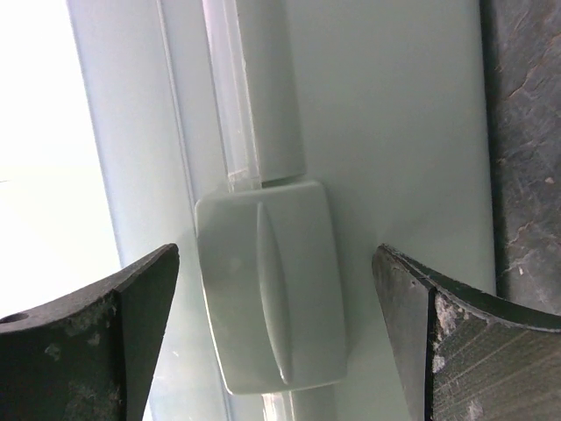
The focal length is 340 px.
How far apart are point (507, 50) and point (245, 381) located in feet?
0.584

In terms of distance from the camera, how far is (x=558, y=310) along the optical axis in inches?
5.22

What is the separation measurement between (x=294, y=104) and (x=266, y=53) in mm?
23

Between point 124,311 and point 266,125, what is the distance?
8.7 centimetres

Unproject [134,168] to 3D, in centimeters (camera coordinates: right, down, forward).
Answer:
(-6.9, -2.0, 16.3)

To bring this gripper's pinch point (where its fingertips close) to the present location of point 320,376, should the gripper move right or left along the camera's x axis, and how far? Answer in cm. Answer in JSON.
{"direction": "right", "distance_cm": 2.0}

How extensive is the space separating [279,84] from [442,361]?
0.371ft

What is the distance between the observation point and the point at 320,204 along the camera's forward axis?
0.141 meters

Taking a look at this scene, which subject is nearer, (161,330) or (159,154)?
(161,330)

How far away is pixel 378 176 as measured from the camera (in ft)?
0.485

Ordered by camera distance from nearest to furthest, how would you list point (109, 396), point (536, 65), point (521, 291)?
point (109, 396), point (536, 65), point (521, 291)

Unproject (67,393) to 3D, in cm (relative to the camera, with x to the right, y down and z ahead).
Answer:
(-4.5, 3.9, 7.2)

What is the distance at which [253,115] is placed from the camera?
0.142 meters

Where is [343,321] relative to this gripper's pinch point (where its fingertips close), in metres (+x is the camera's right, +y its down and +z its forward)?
(0.030, 0.031, 0.001)

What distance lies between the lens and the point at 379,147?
0.146 m

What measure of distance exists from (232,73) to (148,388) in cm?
12.3

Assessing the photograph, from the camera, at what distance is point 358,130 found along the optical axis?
5.70 inches

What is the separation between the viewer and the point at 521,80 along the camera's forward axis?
0.136 metres

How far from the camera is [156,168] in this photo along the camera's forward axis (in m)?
0.161

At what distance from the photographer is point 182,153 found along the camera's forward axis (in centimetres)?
15.8

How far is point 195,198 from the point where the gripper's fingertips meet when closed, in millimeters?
45

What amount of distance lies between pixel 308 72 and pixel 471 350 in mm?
114

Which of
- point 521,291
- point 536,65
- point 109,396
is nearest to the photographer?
point 109,396

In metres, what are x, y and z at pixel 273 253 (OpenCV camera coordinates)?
(-0.002, 0.017, 0.140)

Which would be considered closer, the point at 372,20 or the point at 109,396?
the point at 109,396

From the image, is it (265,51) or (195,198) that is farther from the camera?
(195,198)

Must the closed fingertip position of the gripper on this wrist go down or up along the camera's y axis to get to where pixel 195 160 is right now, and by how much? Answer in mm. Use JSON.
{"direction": "up", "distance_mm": 41}
